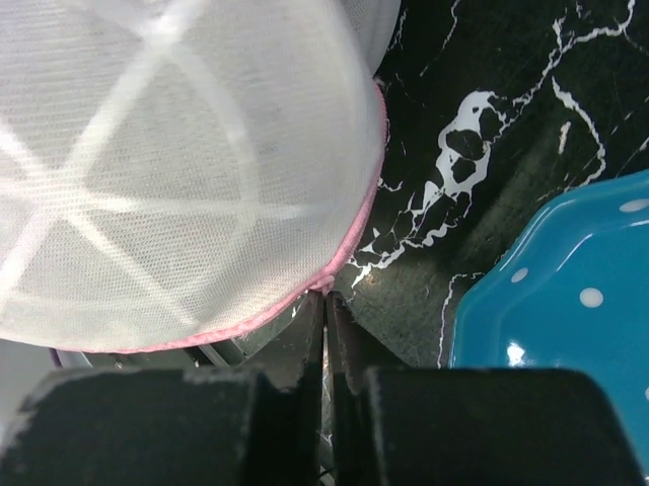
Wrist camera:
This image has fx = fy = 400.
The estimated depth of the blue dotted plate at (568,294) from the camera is 140 mm.
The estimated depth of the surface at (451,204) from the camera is 171 mm.
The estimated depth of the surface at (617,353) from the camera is 136 mm.
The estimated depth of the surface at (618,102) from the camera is 134 mm.
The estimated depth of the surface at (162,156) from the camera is 89 mm.
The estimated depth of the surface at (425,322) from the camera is 187 mm.
